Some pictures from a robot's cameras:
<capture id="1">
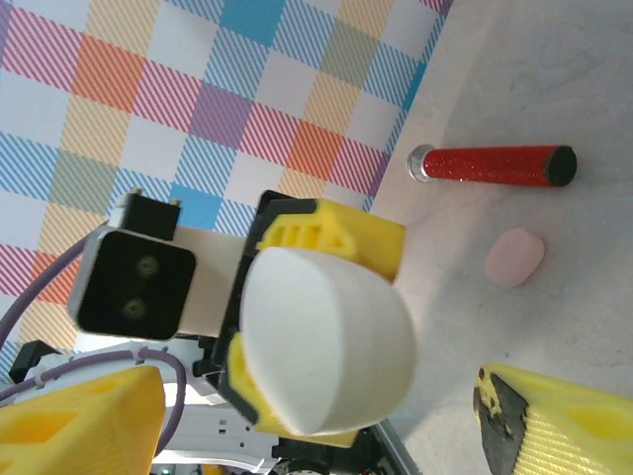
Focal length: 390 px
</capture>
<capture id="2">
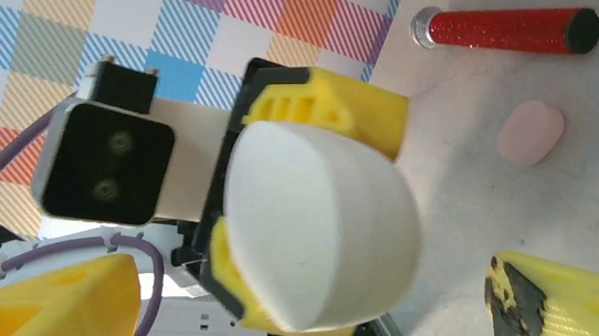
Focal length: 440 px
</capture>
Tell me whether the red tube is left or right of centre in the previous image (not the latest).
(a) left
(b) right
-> (b)
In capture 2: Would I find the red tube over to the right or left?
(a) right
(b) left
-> (a)
